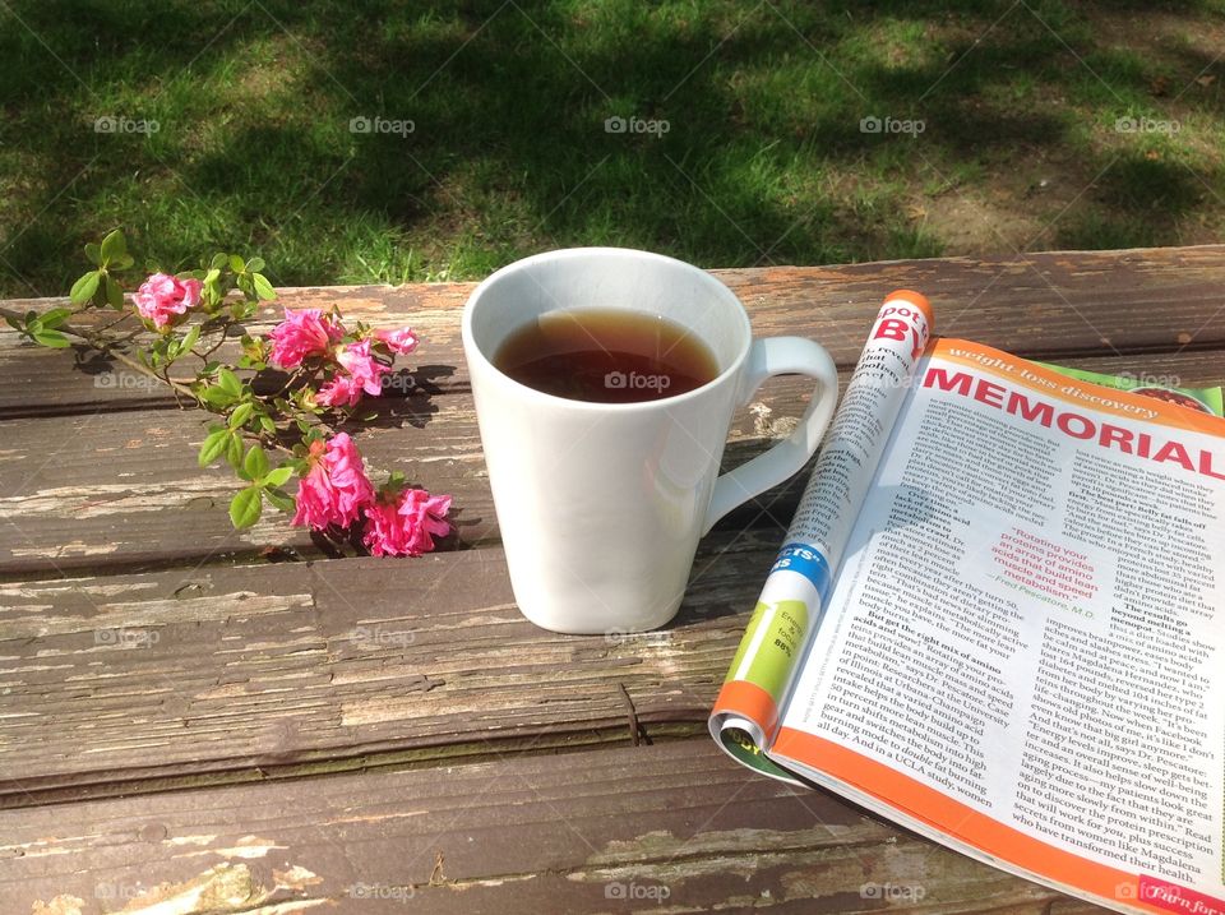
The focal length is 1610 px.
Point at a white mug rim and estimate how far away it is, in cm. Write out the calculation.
Position in the image: (601, 252)
Edges: (463, 318), (752, 338)
Apparent span = √((752 - 463)² + (338 - 318)²) = 290 px
True span ≈ 9.2 cm
Distance = focal length × true span / apparent span = 1610 × 9.2 / 290 = 51.1 cm
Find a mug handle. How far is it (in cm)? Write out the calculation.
Position in the image: (804, 431)
Edges: (705, 534), (814, 342)
Apparent span = √((814 - 705)² + (534 - 342)²) = 221 px
True span ≈ 7.5 cm
Distance = focal length × true span / apparent span = 1610 × 7.5 / 221 = 54.6 cm
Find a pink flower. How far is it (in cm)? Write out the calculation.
Position in the image: (333, 485)
Edges: (320, 530), (346, 434)
Apparent span = √((346 - 320)² + (530 - 434)²) = 99 px
True span ≈ 3.5 cm
Distance = focal length × true span / apparent span = 1610 × 3.5 / 99 = 56.9 cm
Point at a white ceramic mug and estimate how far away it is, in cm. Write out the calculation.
Position in the image: (620, 458)
Edges: (578, 631), (662, 259)
Apparent span = √((662 - 578)² + (631 - 259)²) = 381 px
True span ≈ 12.2 cm
Distance = focal length × true span / apparent span = 1610 × 12.2 / 381 = 51.6 cm
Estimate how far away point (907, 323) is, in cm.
63.4
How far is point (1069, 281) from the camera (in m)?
0.712
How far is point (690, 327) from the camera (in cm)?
54.4
